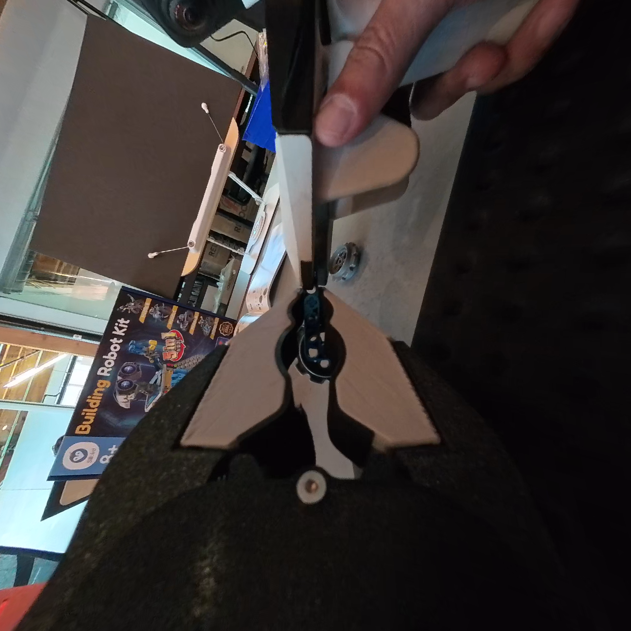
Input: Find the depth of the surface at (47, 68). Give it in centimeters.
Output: 285.1 centimeters
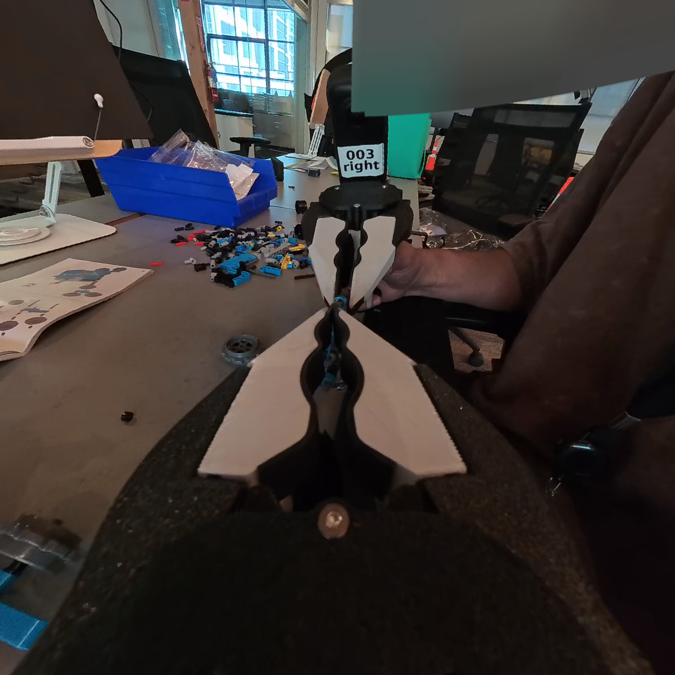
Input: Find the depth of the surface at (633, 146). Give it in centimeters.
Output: 23.8 centimeters
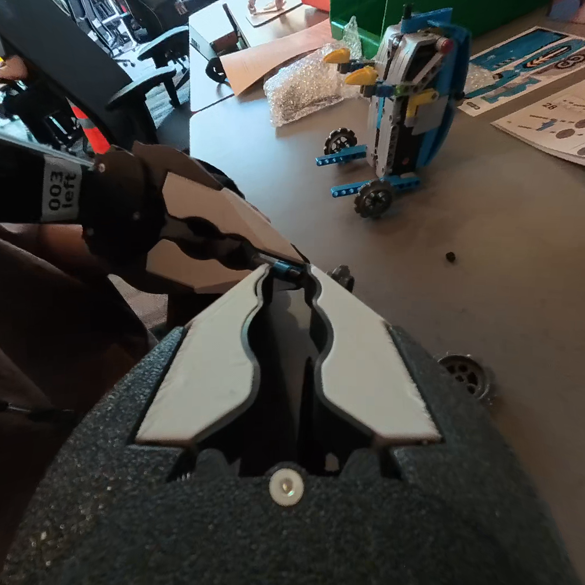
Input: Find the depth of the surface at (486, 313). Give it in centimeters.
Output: 21.3 centimeters
